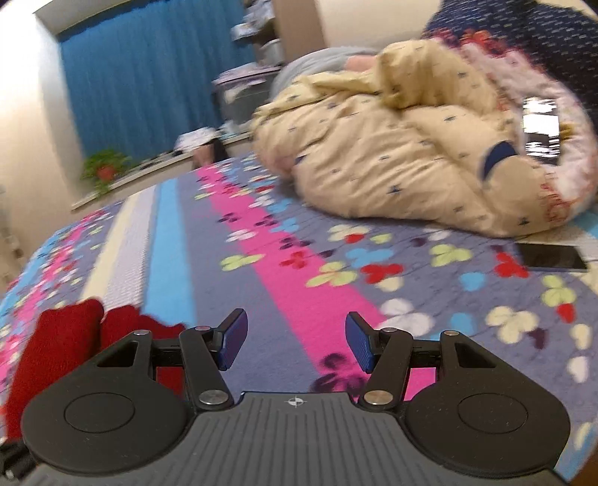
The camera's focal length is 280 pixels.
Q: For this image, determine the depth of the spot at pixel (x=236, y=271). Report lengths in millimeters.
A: 503
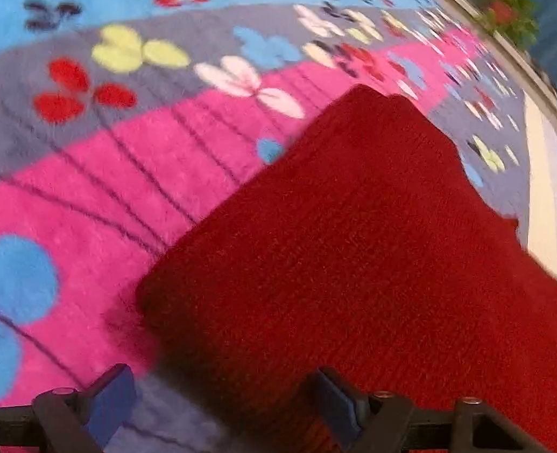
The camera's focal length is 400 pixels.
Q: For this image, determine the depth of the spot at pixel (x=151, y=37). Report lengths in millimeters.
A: 271
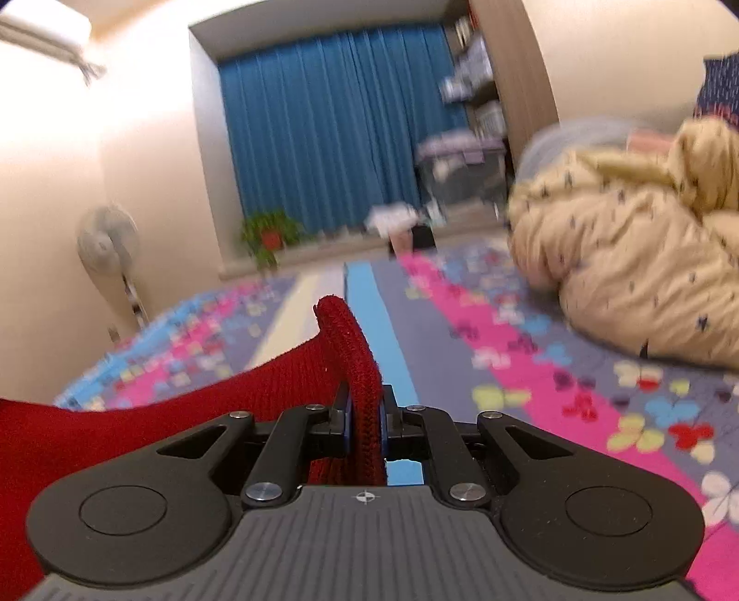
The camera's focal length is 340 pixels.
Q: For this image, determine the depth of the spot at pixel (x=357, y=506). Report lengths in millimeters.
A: 54
